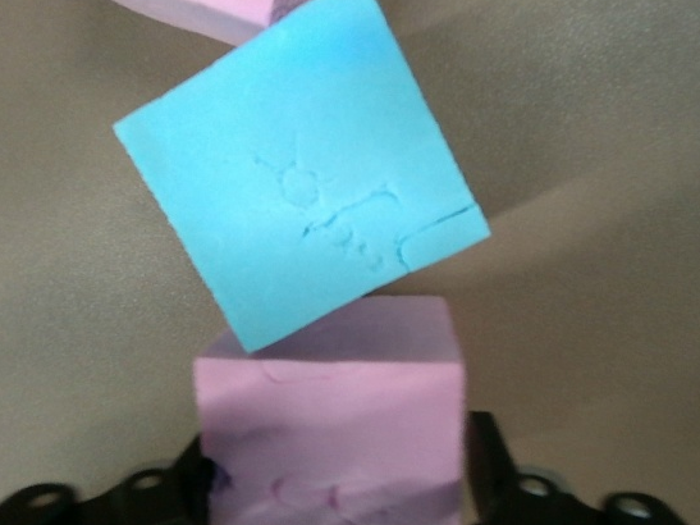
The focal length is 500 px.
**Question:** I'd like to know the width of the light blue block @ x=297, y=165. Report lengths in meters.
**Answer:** 0.060 m wide.

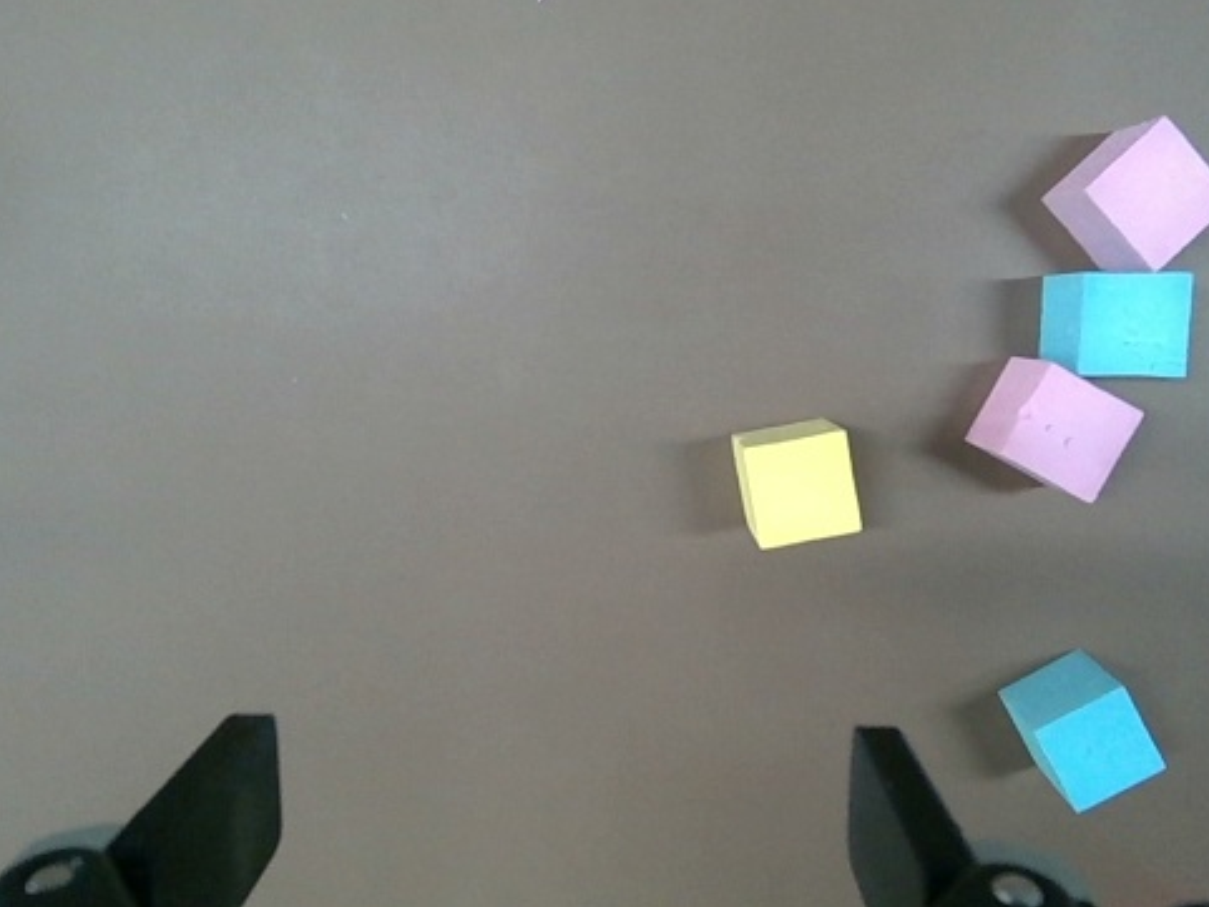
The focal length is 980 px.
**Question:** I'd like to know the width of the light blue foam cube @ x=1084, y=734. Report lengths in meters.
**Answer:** 0.064 m wide.

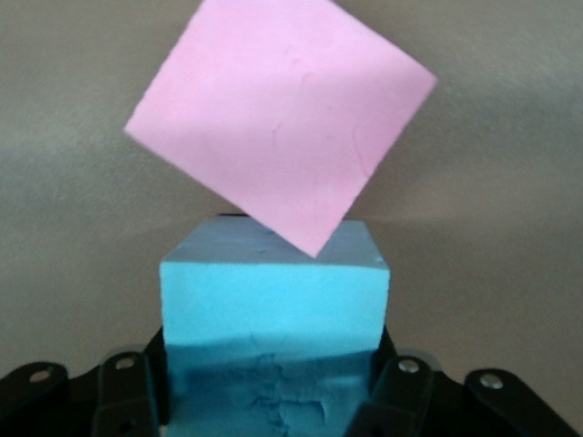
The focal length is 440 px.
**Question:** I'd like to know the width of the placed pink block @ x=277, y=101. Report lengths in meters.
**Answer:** 0.061 m wide.

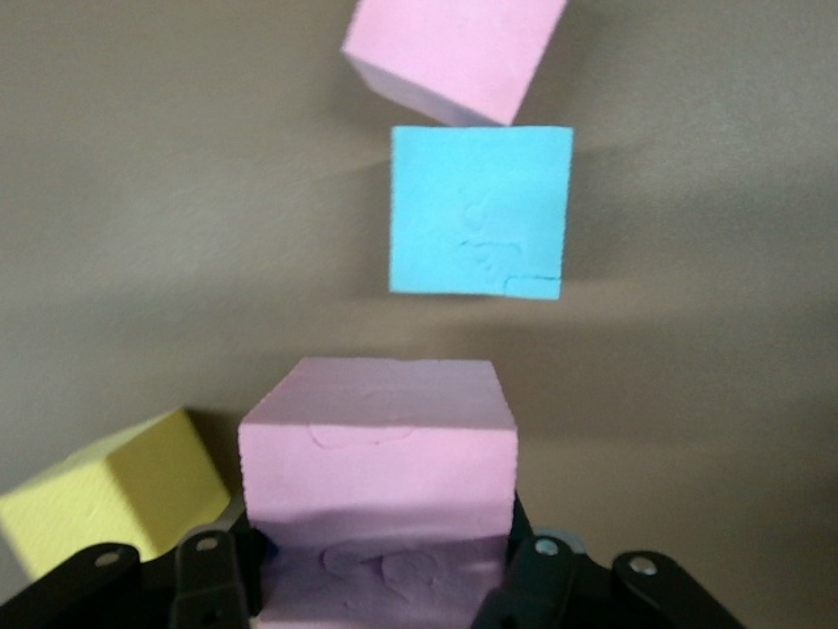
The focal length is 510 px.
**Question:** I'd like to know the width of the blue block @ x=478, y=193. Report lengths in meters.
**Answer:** 0.060 m wide.

